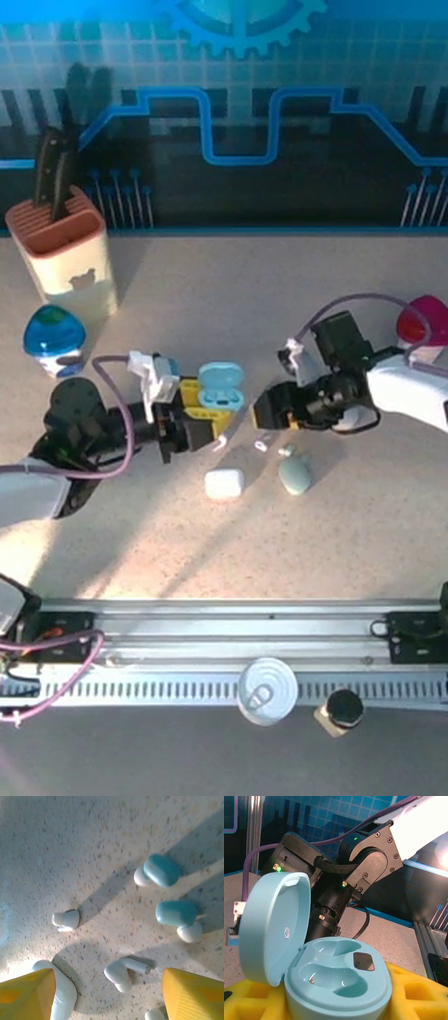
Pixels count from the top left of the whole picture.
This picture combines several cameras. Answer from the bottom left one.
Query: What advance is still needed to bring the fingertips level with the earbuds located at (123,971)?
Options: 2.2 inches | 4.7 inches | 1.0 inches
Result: 1.0 inches
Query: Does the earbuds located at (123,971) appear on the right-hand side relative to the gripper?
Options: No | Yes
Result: Yes
